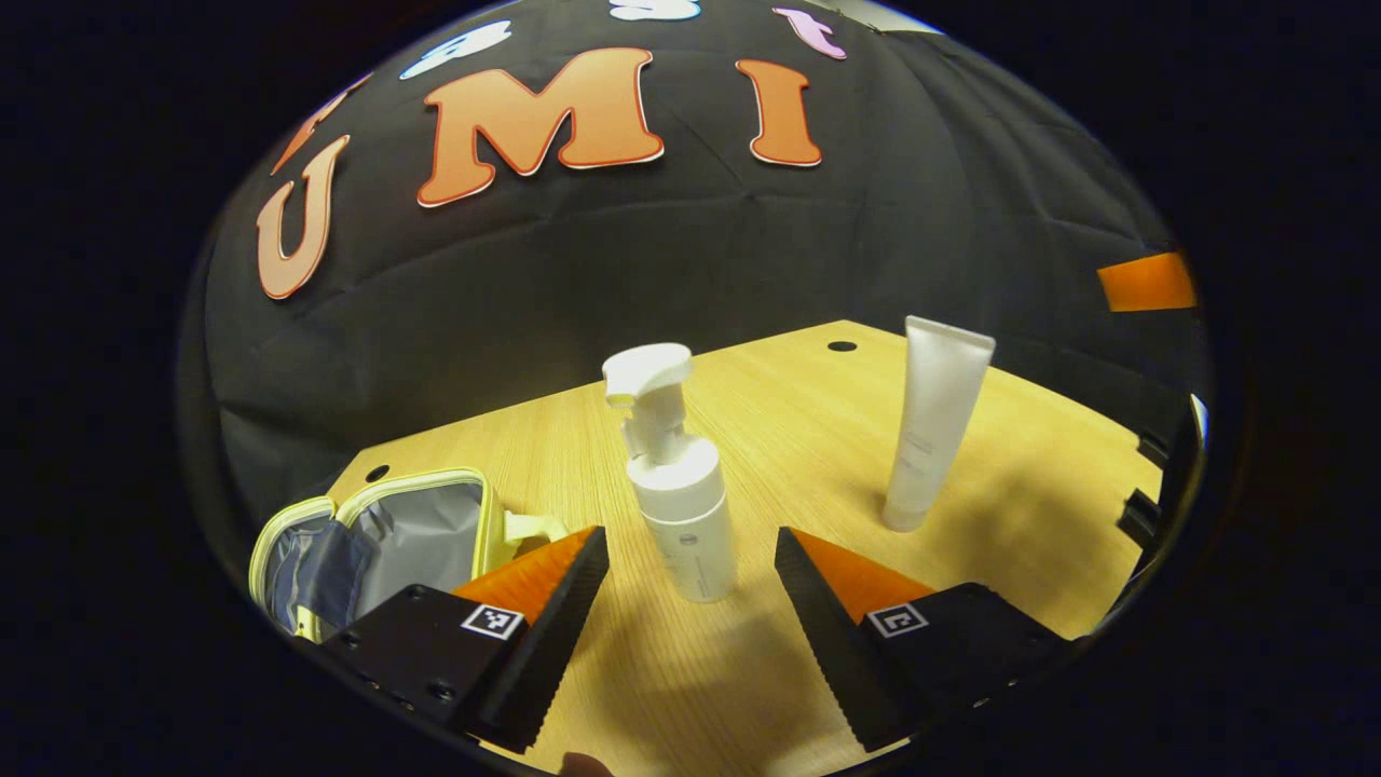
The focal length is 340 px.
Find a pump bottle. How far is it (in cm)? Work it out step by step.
Pixel: (673, 457)
Edges: (633, 485), (718, 462)
Size in pixels = √((718 - 633)² + (485 - 462)²) = 88 px
Real size ≈ 3.6 cm
Depth = focal length × real size / size in pixels = 340 × 3.6 / 88 = 13.9 cm
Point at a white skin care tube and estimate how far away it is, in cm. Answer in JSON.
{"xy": [946, 352], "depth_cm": 14.7}
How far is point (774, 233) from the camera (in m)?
0.567
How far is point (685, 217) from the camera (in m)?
0.498
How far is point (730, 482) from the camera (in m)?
0.323
